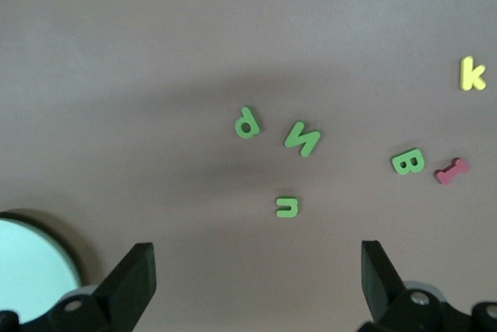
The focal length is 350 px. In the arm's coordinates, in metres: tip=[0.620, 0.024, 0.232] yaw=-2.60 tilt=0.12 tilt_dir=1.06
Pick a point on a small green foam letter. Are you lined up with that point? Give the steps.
Small green foam letter: pixel (294, 139)
Spot straight below the gripper: (291, 137)
Gap right in the image ≈ 0.003 m
Gap up in the image ≈ -0.003 m
Image right, in the arm's axes = (cos(yaw), sin(yaw)) = (cos(-2.60), sin(-2.60)) = (-0.857, -0.516)
Image up, in the arm's axes = (-sin(yaw), cos(yaw)) = (0.516, -0.857)
Move = gap right × image right + gap up × image up = 0.003 × (-0.857, -0.516) + (-0.003) × (0.516, -0.857) = (-0.004, 0.001) m
Goal = tip + move = (0.620, 0.024) + (-0.004, 0.001) = (0.616, 0.025) m
Length of the move = √((-0.004)² + 0.001²) = 0.004 m
Lined up (within 0.02 m)? 0.004 < 0.02, so yes
